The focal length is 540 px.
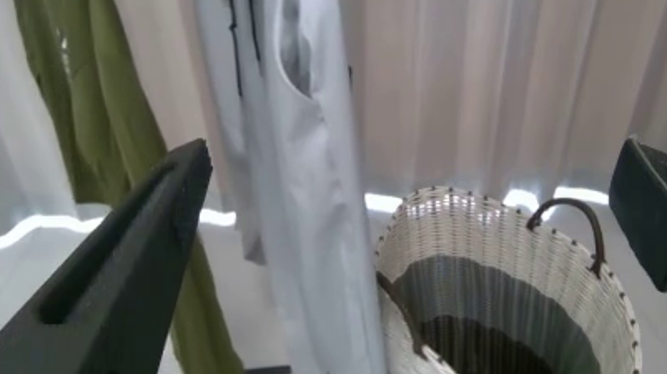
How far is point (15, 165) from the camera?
156.9cm

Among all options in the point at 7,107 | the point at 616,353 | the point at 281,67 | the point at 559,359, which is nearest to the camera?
the point at 281,67

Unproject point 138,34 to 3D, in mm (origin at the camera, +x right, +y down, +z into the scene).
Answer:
(-469, -372, 1317)

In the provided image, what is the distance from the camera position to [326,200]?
1.902 feet

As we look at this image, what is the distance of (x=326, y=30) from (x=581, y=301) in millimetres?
617

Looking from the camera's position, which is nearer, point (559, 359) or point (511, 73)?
point (559, 359)

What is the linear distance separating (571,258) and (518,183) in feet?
2.979

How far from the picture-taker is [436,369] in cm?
67.1

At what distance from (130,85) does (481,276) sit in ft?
2.437

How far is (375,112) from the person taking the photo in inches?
59.30

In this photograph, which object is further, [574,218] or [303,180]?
[574,218]

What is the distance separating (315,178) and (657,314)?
1190 mm

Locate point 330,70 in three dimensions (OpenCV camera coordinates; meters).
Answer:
(-0.003, -0.116, 0.530)

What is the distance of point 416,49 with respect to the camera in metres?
1.394

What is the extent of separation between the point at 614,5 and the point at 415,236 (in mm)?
904

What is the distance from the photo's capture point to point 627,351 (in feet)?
2.262

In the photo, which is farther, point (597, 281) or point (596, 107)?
point (596, 107)

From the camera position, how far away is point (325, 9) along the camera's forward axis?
515mm

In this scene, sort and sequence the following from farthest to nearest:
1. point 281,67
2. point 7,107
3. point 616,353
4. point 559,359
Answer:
point 7,107
point 559,359
point 616,353
point 281,67

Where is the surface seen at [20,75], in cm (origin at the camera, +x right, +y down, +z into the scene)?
(-78.7, -28.2, 139.0)

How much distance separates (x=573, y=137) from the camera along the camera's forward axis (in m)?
1.610

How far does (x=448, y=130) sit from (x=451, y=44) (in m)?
0.277

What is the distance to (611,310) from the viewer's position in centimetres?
75.7
